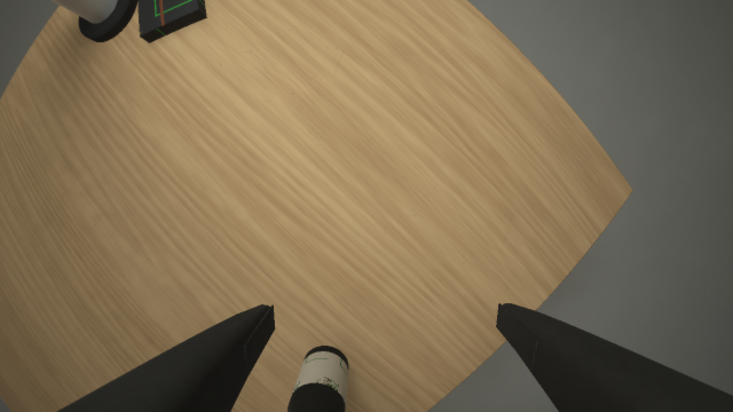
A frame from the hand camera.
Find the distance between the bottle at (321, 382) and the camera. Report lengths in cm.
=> 28 cm
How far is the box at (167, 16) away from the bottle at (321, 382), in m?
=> 0.40 m
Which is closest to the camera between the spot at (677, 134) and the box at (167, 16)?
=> the box at (167, 16)
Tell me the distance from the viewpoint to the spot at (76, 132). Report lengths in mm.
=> 348 mm
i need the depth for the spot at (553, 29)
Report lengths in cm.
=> 111 cm
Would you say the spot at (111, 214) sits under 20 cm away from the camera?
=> no
